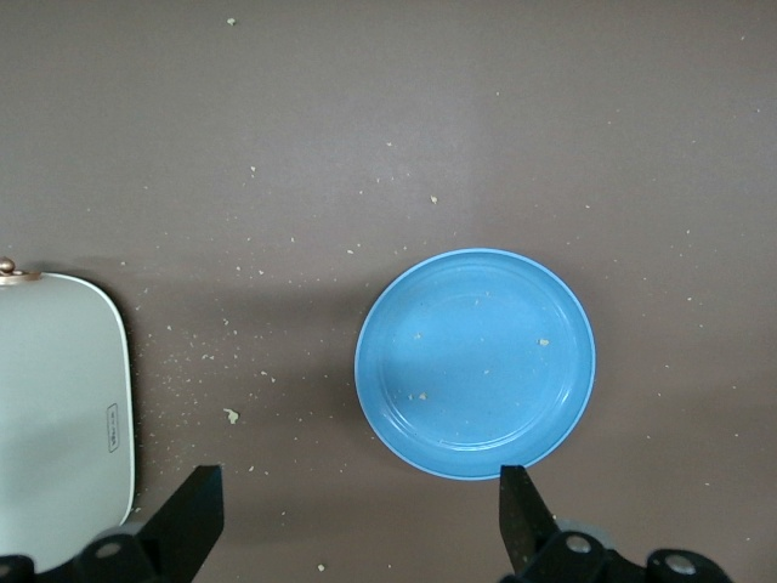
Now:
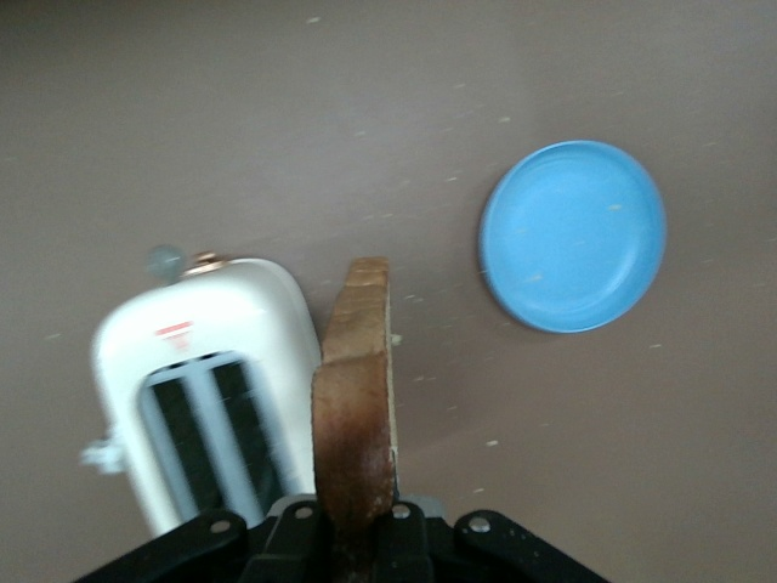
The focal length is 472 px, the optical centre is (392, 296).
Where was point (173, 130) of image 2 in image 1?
[30, 103]
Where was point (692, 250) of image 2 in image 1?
[629, 418]
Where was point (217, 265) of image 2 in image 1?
[15, 279]
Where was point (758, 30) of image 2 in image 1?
out of view
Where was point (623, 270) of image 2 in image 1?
[532, 418]
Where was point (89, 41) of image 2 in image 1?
out of view
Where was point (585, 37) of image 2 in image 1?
[563, 128]
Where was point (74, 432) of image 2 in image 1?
out of view
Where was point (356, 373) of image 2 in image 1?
moved
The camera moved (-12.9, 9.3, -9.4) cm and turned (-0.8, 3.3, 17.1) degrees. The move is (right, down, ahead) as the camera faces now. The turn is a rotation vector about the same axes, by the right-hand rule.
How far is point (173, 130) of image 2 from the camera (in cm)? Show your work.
Same point in image 1: (30, 103)
Lens distortion: small
Without the rotation = (30, 103) rotated by (0.8, -3.3, -17.1) degrees = (-62, 211)
Shift in x = -62 − 173 = -235 px
Pixels from centre = -62 − 392 = -454 px
Depth = (focal length × move right − pixels from centre × move ahead) ÷ shift = (472 × (-12.9) − (-454) × (-9.4)) ÷ (-235) = (-6088.8 − 4267.6) ÷ (-235) = -10356.4 ÷ (-235) = 44.1 cm
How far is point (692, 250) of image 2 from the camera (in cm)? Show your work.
Same point in image 1: (629, 418)
Lens distortion: small
Without the rotation = (629, 418) rotated by (0.8, -3.3, -17.1) degrees = (619, 339)
Shift in y = 339 − 250 = 89 px
Pixels from centre = 339 − 296 = 43 px
Depth = (focal length × move down − pixels from centre × move ahead) ÷ shift = (472 × 9.3 − 43 × (-9.4)) ÷ 89 = (4389.6 − (-404.2)) ÷ 89 = 4793.8 ÷ 89 = 53.9 cm
